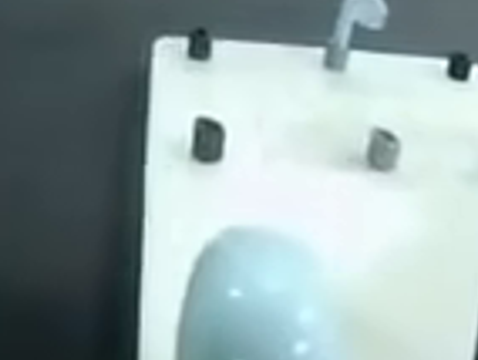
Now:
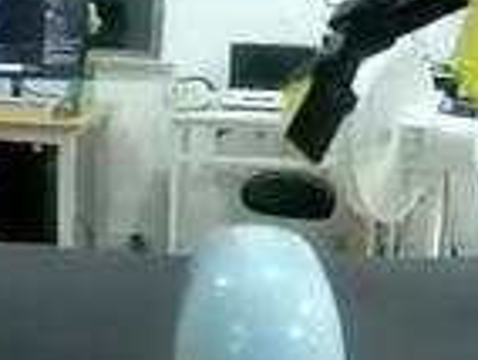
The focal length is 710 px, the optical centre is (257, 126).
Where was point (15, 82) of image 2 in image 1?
out of view
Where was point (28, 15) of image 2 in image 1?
out of view
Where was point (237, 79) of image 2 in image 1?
out of view
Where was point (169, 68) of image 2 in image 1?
out of view
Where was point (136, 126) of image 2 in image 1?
out of view
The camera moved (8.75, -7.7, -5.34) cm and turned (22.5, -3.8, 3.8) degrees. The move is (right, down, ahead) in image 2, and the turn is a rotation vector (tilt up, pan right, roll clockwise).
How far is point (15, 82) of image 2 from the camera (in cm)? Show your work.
Match in image 1: out of view, so can't triangulate
Depth ~ 239.7 cm
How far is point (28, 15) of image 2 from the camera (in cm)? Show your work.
Match in image 1: out of view, so can't triangulate
Depth ~ 235.5 cm
